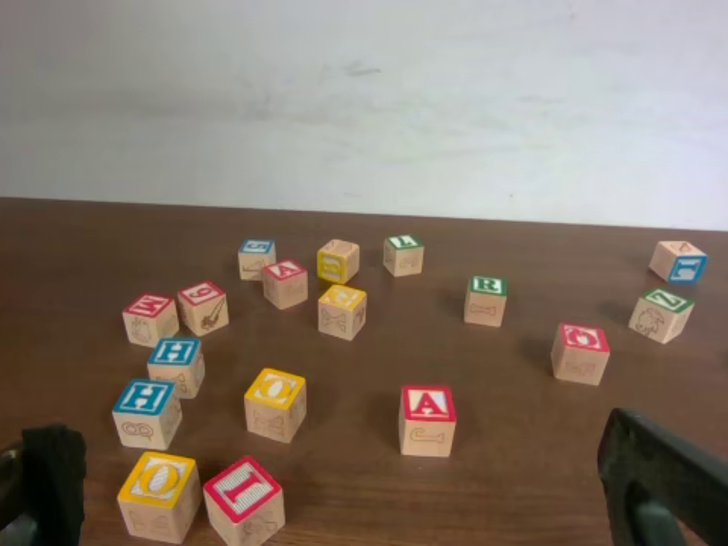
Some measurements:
To line up with the block at pixel (160, 498), the gripper must shift left.
The block at pixel (160, 498) lies ahead of the gripper tips, along the gripper axis, by 10 cm.
In the tool frame, the up-or-down offset from the tool line to the block at pixel (160, 498) is 13 cm down.
